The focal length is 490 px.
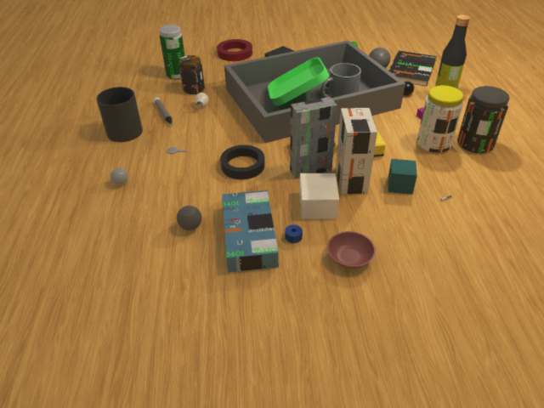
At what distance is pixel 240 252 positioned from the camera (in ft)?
2.925

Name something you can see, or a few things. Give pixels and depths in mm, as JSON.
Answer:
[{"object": "ball", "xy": [189, 218], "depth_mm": 960}, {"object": "jar", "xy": [191, 75], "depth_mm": 1361}, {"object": "tray", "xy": [296, 80], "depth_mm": 1368}]

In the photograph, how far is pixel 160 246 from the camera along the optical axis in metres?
0.962

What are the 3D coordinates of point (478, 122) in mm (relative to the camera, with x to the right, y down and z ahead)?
(473, -186, 1119)

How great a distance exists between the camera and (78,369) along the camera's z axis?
767mm

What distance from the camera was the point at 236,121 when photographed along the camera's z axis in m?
1.294

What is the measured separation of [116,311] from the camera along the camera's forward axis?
0.848 m

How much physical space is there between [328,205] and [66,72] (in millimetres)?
1013

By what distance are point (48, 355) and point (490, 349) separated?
27.99 inches

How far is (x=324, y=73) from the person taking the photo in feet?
4.130

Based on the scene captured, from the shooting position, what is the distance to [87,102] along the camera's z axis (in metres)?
1.383

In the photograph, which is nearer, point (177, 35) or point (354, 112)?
point (354, 112)

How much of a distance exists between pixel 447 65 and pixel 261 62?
0.506 meters

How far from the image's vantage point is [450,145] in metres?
1.169

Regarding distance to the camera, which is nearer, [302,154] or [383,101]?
[302,154]

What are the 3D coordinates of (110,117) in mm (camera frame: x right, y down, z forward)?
(-391, -210, 1185)

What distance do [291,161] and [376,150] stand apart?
212 mm

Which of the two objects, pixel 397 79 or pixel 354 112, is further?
pixel 397 79
